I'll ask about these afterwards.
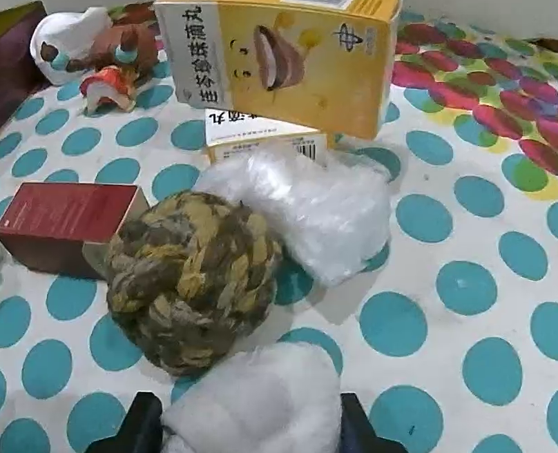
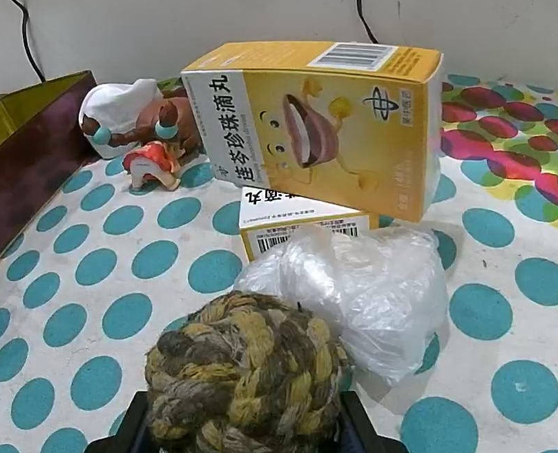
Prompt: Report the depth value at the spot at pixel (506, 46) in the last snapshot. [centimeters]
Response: around 25.8 cm

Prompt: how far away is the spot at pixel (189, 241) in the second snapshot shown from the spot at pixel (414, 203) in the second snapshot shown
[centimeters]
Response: around 10.9 cm

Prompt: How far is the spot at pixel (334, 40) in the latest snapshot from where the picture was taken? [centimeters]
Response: around 31.4 cm

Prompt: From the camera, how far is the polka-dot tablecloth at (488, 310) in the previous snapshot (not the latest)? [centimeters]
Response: around 14.0 cm

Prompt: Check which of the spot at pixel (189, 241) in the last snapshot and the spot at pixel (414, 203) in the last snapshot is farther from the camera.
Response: the spot at pixel (189, 241) in the last snapshot

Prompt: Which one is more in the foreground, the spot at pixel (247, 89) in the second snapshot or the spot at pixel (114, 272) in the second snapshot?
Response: the spot at pixel (247, 89) in the second snapshot

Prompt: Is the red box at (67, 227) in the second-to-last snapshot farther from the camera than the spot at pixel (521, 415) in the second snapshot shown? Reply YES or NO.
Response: YES

